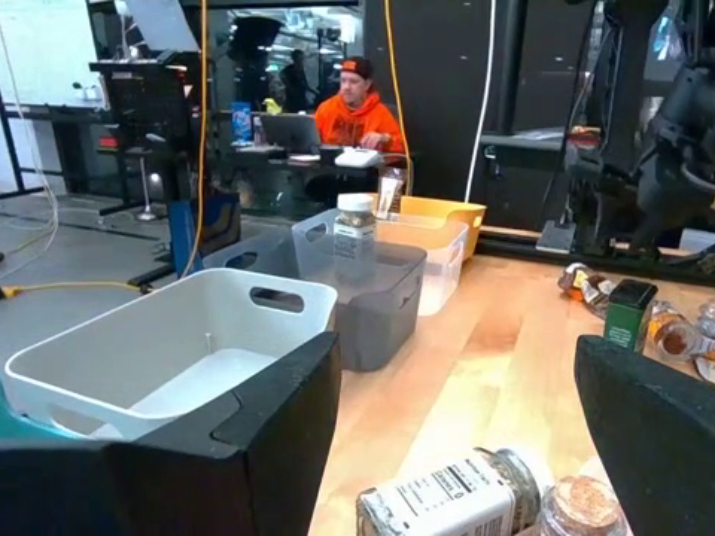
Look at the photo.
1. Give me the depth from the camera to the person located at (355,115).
Approx. 2343 mm
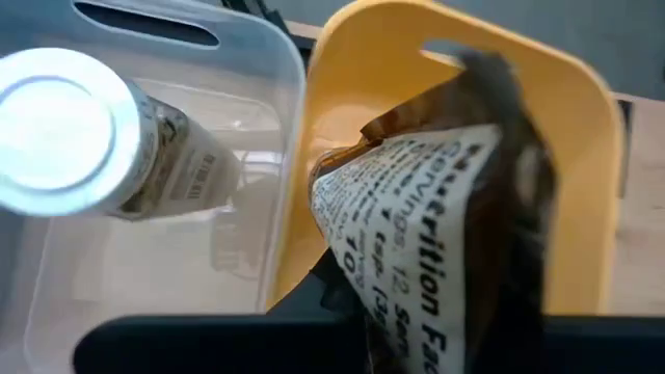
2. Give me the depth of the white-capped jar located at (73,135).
Approx. 89 mm
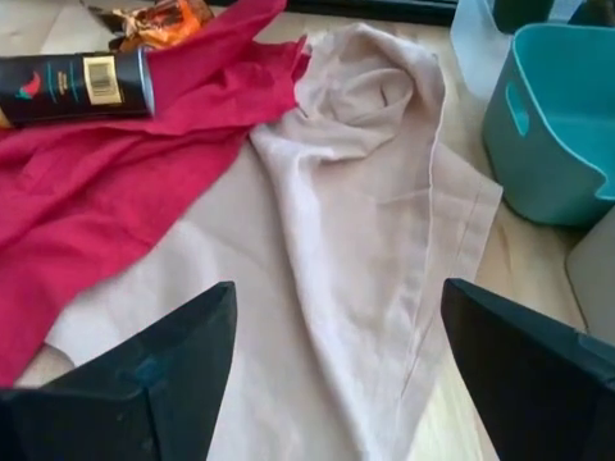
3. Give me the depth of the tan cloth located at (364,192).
Approx. 303 mm
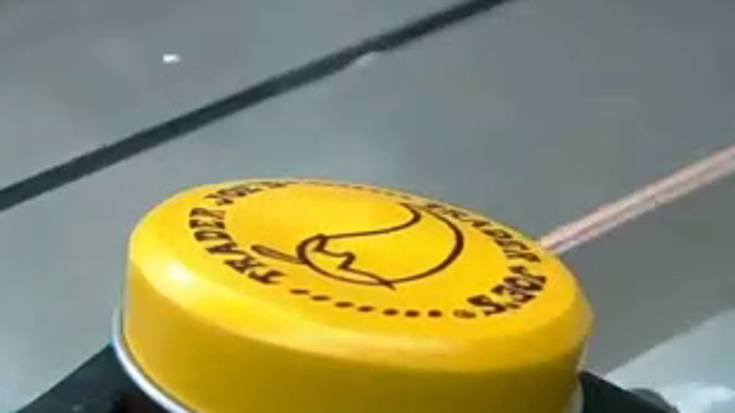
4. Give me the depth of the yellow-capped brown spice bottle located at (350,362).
Approx. 64 mm
